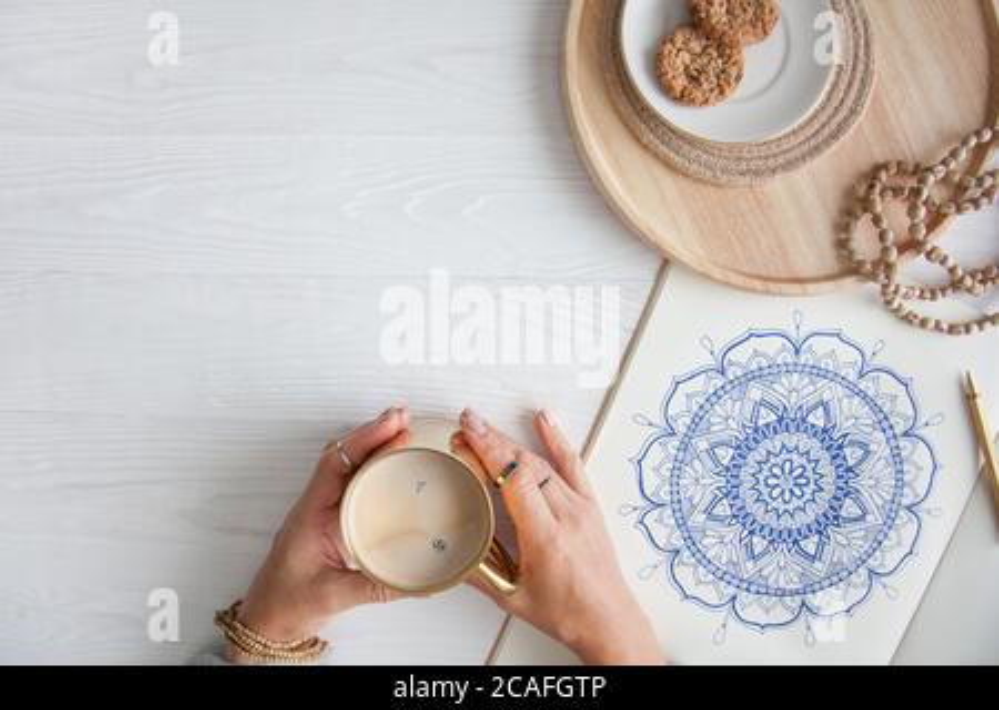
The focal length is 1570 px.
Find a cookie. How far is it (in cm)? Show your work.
Location: (698, 67)
Edge pixels: (656, 58), (740, 74)
Apparent span = √((740 − 656)² + (74 − 58)²) = 86 px
Actual span ≈ 5.3 cm
Depth = focal length × actual span ÷ apparent span = 1570 × 5.3 ÷ 86 = 96.8 cm
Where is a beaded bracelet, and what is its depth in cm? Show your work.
Location: (265, 644)
Edge pixels: (216, 624), (316, 660)
Apparent span = √((316 − 216)² + (660 − 624)²) = 106 px
Actual span ≈ 6.8 cm
Depth = focal length × actual span ÷ apparent span = 1570 × 6.8 ÷ 106 = 100.7 cm
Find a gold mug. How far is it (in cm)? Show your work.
Location: (425, 515)
Edge pixels: (385, 447), (505, 593)
Apparent span = √((505 − 385)² + (593 − 447)²) = 189 px
Actual span ≈ 10.9 cm
Depth = focal length × actual span ÷ apparent span = 1570 × 10.9 ÷ 189 = 90.5 cm
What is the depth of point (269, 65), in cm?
101.9
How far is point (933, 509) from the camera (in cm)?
102.3
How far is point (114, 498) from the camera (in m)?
1.036
